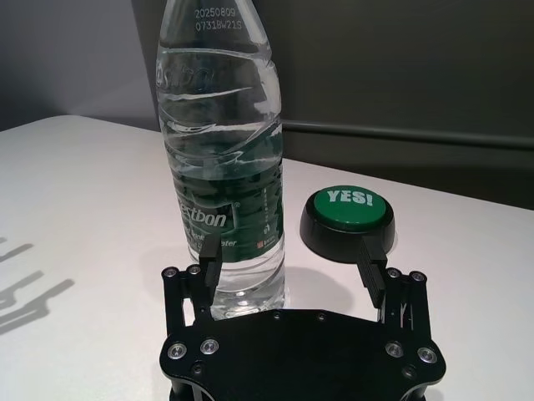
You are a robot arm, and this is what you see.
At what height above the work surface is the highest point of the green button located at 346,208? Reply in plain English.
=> The top of the green button located at 346,208 is 3.9 cm above the work surface.
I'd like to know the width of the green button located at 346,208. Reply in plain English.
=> A grasp on the green button located at 346,208 requires a jaw opening of about 6.1 cm.
